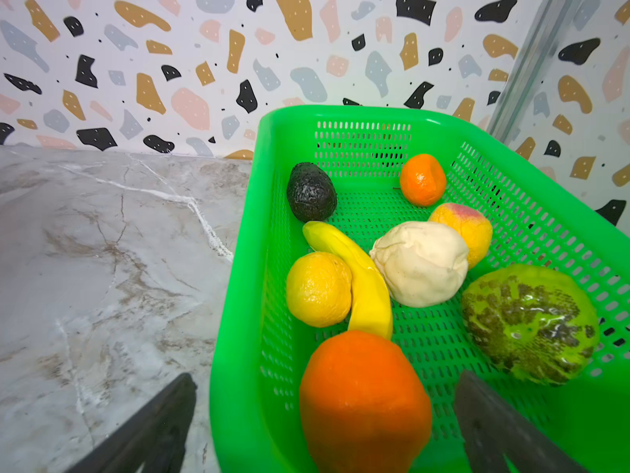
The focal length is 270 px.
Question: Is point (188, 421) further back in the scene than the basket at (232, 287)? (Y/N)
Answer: N.

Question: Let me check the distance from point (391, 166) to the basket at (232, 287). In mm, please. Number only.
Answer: 313

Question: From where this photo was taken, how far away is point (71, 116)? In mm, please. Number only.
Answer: 440

